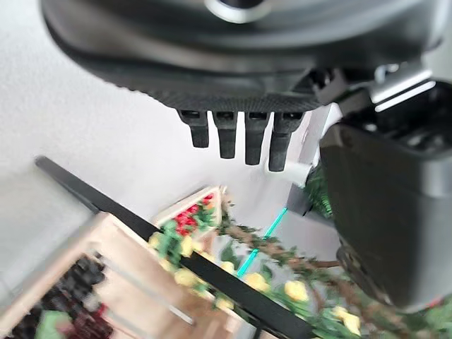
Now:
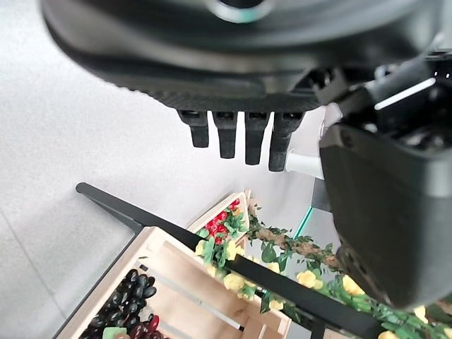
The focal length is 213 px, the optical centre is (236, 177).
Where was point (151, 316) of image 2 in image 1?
[98, 304]
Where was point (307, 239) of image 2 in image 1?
[274, 240]
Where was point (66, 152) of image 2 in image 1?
[28, 122]
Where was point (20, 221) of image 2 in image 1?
out of view
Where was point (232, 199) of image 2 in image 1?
[205, 193]
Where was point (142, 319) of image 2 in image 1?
[86, 305]
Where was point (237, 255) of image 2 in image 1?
[193, 251]
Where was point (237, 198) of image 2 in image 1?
[211, 193]
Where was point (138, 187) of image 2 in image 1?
[105, 169]
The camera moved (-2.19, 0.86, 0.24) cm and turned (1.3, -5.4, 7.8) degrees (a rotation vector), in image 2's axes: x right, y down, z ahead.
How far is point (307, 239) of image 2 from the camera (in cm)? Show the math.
Match in image 1: (274, 240)
Lens distortion: small
Corrected for the turn = (274, 240) rotated by (-1.3, 5.4, -7.8) degrees = (304, 240)
Parallax in x = 304 - 307 = -3 px, too small to triangulate
Depth by eye ≈ 108.6 cm
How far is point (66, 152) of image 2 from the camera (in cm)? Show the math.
Match in image 1: (28, 122)
Lens distortion: small
Corrected for the turn = (28, 122) rotated by (-1.3, 5.4, -7.8) degrees = (60, 156)
Parallax in x = 60 - 66 = -6 px, too small to triangulate
Depth by eye ≈ 54.9 cm
